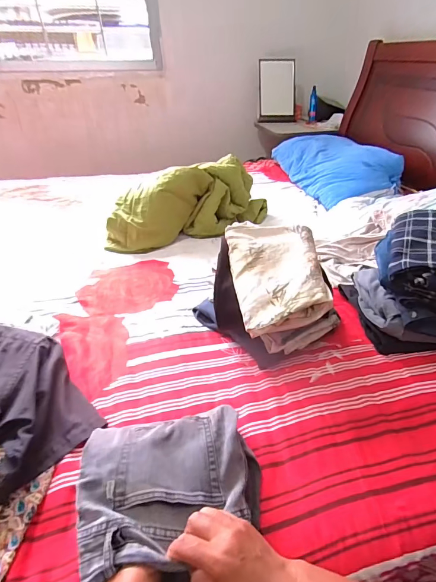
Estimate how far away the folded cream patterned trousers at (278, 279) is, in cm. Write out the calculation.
Opposite edges: (247, 222), (276, 331)
True size: about 22.6 cm
Size in pixels = sqrt((276 - 247)^2 + (331 - 222)^2) = 113 px
Focal length: about 350 px
Depth = focal length * true size / size in pixels = 350 * 22.6 / 113 = 70.0 cm
